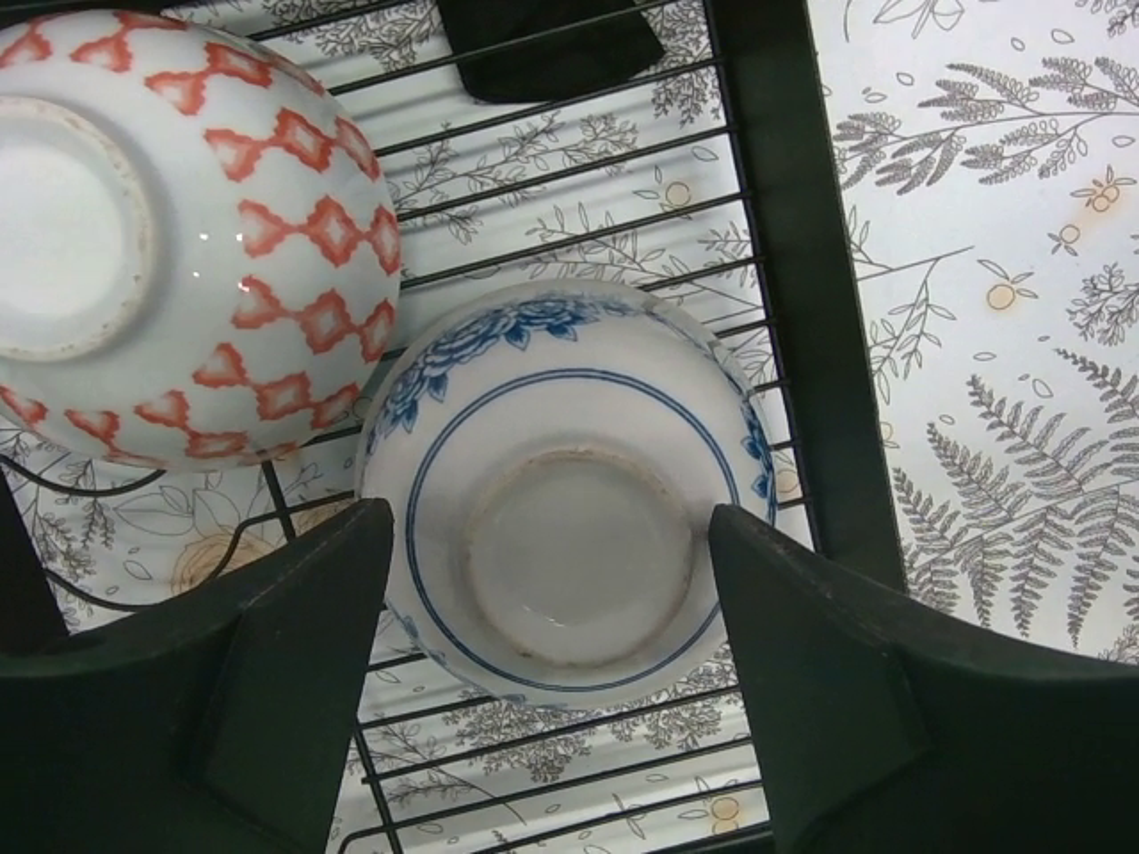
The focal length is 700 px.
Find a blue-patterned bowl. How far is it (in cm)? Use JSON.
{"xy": [556, 443], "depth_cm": 13.9}
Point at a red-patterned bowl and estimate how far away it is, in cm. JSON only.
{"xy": [200, 239], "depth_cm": 14.1}
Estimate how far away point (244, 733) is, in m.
0.083
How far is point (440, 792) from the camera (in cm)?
24.2
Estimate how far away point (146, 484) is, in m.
0.222
